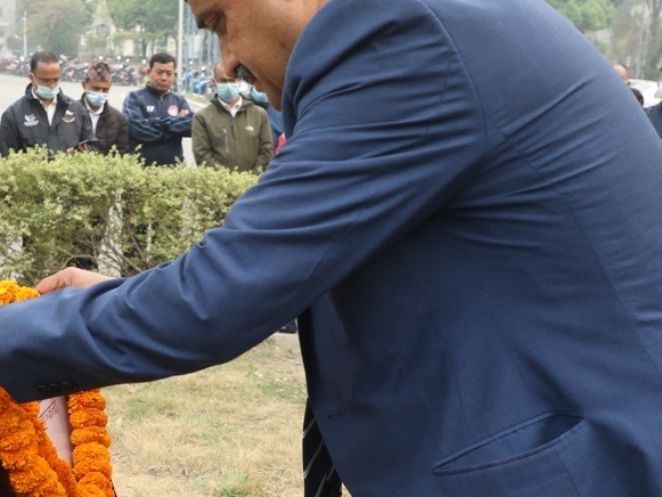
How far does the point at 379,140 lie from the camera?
1.37 m

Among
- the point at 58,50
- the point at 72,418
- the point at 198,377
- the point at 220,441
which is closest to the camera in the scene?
the point at 72,418

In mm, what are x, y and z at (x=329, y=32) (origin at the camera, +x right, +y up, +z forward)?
(-2, 256, 1416)

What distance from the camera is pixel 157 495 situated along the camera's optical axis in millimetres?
4881

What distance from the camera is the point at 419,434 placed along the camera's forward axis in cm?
148

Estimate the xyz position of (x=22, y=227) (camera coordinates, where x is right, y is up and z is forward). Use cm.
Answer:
(-182, 12, 691)

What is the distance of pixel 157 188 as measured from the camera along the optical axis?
23.6 ft

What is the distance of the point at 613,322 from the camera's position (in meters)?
1.42

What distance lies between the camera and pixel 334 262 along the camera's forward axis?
1.38 m

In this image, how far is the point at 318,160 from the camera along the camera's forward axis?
138 centimetres

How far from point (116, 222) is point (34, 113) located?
148cm

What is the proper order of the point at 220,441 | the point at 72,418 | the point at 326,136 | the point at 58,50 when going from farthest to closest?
the point at 58,50
the point at 220,441
the point at 72,418
the point at 326,136

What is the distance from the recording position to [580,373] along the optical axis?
1413mm

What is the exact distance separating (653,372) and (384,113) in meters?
0.45

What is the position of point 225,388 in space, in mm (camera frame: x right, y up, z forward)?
(-594, -782, 6592)

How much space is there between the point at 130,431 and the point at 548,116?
4.57 metres

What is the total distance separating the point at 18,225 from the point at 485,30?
19.4ft

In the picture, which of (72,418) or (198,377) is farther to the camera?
(198,377)

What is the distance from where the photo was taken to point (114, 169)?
23.4ft

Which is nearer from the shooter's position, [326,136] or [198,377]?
[326,136]

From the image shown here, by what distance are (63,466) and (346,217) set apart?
2.62 feet

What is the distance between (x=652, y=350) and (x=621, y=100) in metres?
0.32

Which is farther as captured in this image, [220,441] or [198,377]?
[198,377]
